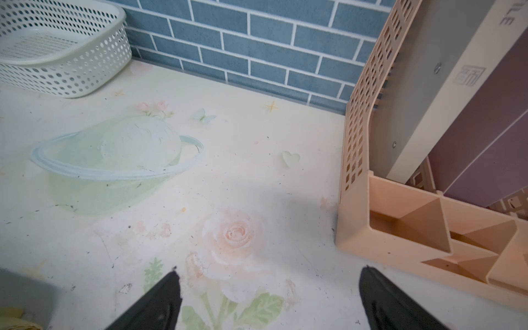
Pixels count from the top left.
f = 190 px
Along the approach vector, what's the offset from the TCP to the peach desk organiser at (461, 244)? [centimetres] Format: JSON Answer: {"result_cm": 10.2}
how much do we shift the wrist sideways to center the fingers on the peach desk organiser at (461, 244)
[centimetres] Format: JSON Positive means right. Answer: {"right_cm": 23.4}
